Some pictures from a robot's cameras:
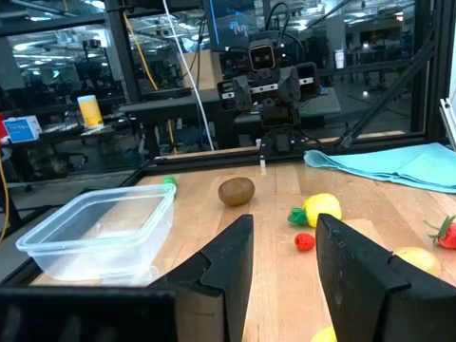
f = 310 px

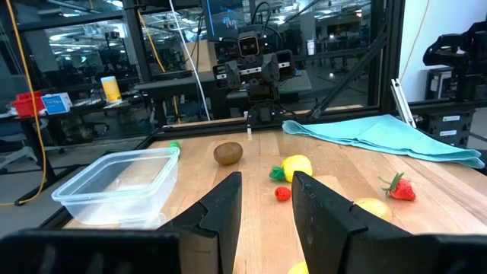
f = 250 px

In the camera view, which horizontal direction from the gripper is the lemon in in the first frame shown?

Right.

